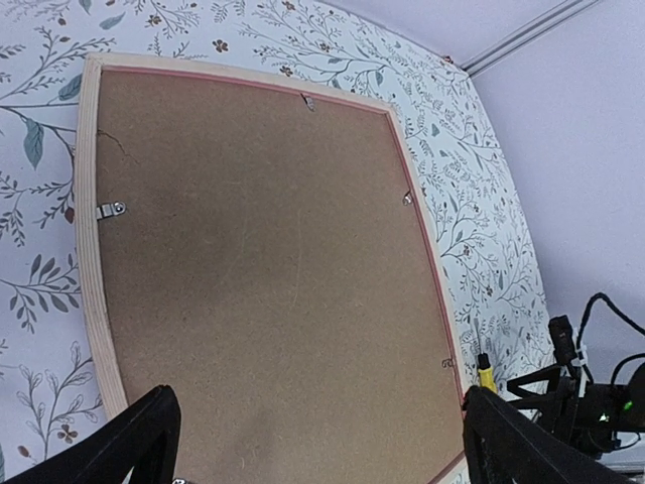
1. Camera view: the metal clip at (108,211) left or right of the gripper?
left
2. How far forward must the end effector still travel before its fingertips draw even with the metal clip at (108,211)?
10.9 centimetres
